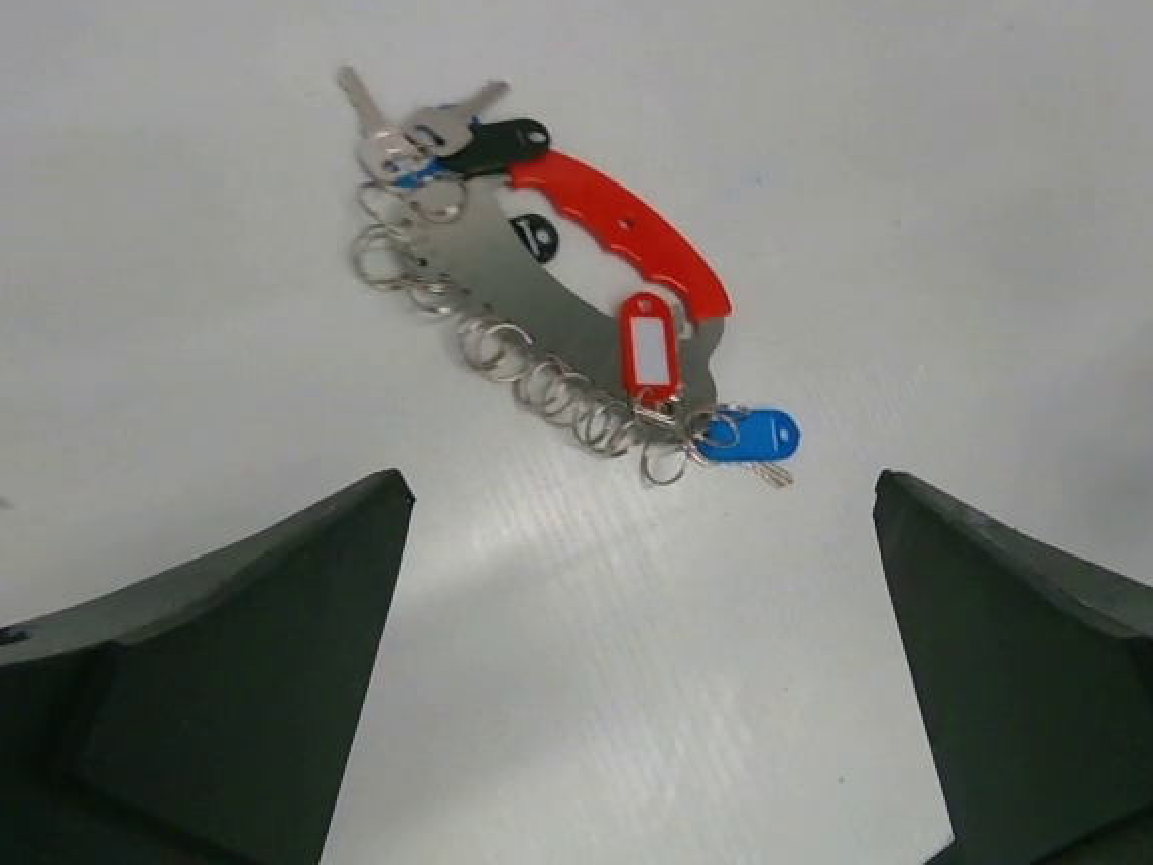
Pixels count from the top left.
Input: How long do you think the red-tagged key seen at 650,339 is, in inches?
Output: Estimated 1.8 inches.
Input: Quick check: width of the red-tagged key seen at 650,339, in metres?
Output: Maybe 0.022 metres.
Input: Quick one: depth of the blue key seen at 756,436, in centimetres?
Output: 33.4 centimetres or so.
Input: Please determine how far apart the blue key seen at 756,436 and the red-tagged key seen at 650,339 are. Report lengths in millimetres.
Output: About 61 millimetres, straight-line.
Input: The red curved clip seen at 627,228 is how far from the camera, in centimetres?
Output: Approximately 33.7 centimetres.
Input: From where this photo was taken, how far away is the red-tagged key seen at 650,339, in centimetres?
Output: The depth is 32.6 centimetres.
